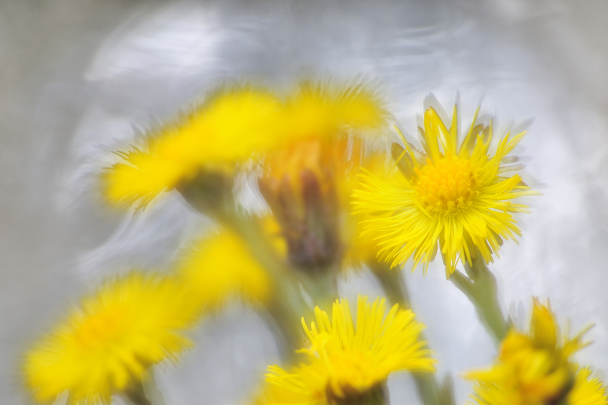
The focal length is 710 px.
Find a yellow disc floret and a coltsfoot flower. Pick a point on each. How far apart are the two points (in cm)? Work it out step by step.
Yellow disc floret: pixel (446, 185), depth: about 9.3 cm
Coltsfoot flower: pixel (318, 168), depth: about 9.7 cm
Difference in the image plane: about 1.7 cm
Depth difference = 9.7 - 9.3 = 0.4 cm
Distance = sqrt(difference in the image plane^2 + depth difference^2) = sqrt(1.7^2 + 0.4^2) = 1.7 cm
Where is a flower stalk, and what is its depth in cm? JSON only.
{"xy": [264, 255], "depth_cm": 10.1}
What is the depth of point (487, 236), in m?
0.089
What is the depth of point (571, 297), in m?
0.138
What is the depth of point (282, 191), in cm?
9.5
